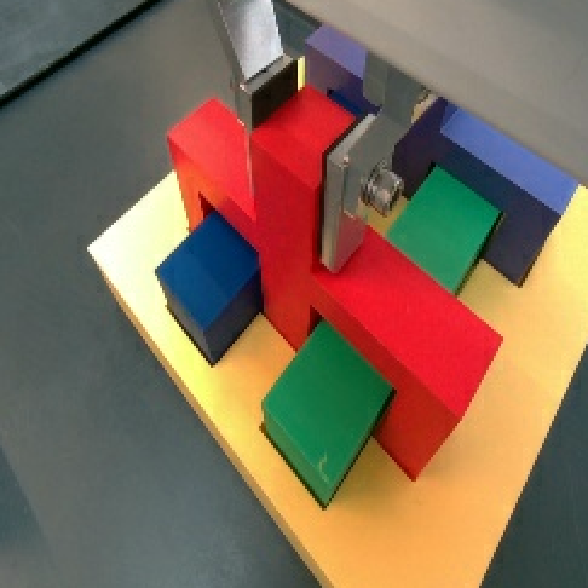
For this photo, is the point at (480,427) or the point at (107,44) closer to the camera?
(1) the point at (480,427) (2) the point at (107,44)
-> 1
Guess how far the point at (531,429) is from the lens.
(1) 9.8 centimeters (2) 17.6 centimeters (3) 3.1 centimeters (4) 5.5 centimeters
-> 2
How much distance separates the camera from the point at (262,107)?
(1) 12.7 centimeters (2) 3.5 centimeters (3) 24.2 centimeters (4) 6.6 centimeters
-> 1
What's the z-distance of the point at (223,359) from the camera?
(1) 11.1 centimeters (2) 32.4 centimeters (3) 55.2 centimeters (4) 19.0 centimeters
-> 4
